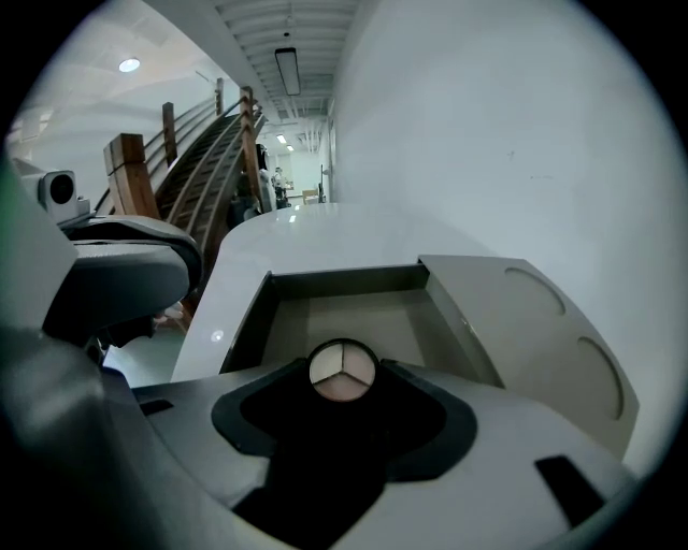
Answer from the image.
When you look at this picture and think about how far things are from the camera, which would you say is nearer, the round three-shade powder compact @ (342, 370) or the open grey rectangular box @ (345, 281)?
the round three-shade powder compact
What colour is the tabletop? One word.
White
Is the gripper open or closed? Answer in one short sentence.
The gripper is closed around a small round object.
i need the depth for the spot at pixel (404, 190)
637 mm
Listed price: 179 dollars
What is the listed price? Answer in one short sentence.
The listed price is 179 dollars.
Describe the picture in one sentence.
A gripper holds a small round three-shade compact in front of an open grey box on a white table, with a wooden-posted staircase in the background.
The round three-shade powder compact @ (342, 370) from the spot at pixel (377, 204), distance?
1024 mm
